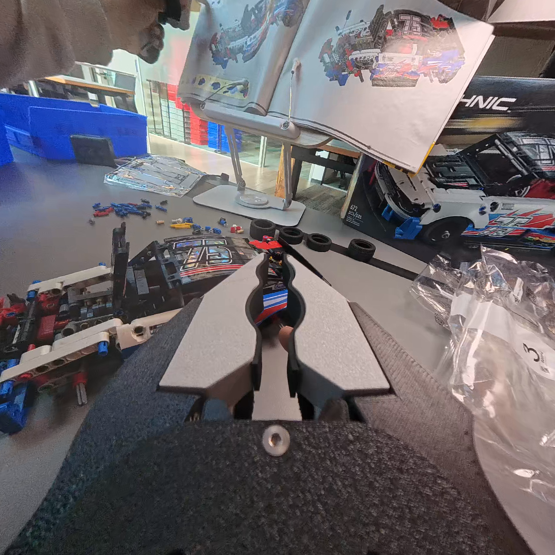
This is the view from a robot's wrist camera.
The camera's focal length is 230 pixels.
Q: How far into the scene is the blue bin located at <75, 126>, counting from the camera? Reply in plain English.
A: Depth: 548mm.
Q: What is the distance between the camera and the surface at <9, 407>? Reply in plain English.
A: Looks like 132mm.
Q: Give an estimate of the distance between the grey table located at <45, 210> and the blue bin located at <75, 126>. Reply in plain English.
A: I get 342mm.
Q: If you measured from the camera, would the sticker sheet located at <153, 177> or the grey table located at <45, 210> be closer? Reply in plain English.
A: The grey table is closer.
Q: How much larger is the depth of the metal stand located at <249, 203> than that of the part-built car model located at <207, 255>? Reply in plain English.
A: Just about 298mm.
